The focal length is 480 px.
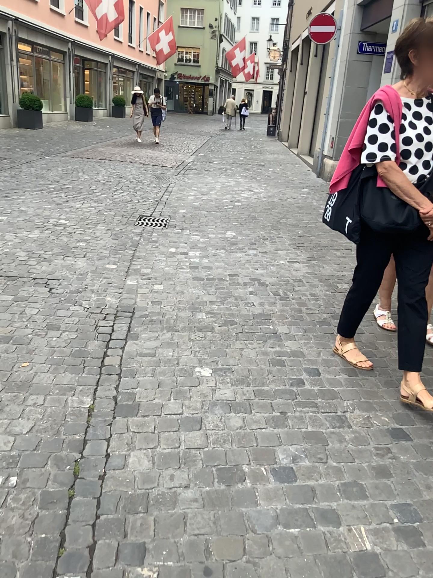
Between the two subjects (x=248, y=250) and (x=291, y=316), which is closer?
(x=291, y=316)

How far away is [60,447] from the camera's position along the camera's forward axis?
1909 mm

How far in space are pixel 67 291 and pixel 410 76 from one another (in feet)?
8.39

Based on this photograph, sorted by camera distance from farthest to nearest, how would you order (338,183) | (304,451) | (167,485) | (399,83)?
1. (338,183)
2. (399,83)
3. (304,451)
4. (167,485)

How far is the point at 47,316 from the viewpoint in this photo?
10.0 feet

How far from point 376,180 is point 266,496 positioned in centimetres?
141

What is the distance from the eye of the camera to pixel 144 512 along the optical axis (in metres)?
1.63

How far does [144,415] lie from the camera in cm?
215

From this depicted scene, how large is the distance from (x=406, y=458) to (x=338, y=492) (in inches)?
15.0

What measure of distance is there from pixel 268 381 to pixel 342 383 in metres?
0.38

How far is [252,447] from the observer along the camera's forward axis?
1979mm

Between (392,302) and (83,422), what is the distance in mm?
1899

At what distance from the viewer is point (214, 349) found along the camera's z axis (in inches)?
109

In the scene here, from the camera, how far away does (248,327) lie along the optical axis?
3078 mm

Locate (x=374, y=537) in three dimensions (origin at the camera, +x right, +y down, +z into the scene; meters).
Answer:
(0.52, 0.84, 1.58)

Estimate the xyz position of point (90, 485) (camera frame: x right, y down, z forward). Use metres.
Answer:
(-0.45, 0.73, 1.73)

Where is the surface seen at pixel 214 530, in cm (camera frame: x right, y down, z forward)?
(0, 82, 158)

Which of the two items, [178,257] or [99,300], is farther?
[178,257]

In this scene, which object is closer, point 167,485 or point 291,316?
point 167,485

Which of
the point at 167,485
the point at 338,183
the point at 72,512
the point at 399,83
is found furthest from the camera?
the point at 338,183

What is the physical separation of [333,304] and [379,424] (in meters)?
1.45

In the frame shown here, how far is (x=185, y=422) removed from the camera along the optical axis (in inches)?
83.3

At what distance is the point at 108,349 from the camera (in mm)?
2701
